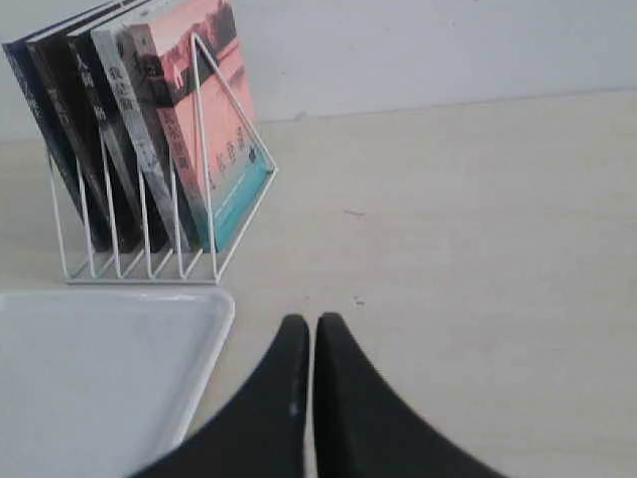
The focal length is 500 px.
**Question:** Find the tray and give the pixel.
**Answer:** 97,379

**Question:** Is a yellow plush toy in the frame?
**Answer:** no

